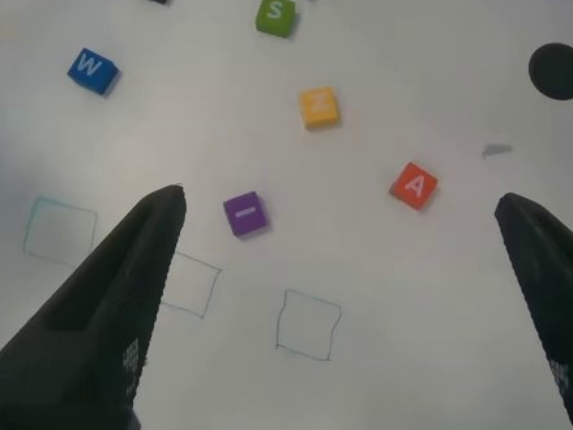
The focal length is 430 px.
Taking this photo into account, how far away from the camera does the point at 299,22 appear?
407 millimetres

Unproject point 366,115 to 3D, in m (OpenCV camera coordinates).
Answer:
(0.074, -0.092, 0.390)

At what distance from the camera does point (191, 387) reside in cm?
35.0

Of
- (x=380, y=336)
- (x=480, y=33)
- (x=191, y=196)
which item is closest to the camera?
(x=380, y=336)

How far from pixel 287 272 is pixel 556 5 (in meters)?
0.373

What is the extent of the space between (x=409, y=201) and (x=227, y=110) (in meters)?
0.183

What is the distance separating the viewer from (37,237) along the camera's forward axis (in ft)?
1.230

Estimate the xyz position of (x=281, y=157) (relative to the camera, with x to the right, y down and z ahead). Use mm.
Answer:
(-4, -52, 384)

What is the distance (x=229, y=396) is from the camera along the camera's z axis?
1.143 ft

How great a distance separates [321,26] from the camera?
406 millimetres

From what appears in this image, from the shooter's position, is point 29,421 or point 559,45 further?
point 559,45

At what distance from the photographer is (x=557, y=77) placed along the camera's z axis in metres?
0.393

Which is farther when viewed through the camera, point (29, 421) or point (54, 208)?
point (54, 208)

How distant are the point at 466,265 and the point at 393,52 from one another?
21.0cm

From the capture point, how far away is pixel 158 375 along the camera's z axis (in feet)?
1.156

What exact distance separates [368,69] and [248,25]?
0.122 metres

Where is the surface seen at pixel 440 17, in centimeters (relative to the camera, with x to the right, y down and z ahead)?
(15.0, -19.2, 40.7)

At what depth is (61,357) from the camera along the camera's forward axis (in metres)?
0.072

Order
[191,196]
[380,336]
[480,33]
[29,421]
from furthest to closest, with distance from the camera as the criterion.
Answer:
[480,33] > [191,196] > [380,336] > [29,421]

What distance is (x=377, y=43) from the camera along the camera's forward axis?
40.2cm

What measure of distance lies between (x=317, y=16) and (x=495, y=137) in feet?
0.669

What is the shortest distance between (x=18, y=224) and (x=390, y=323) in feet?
1.093
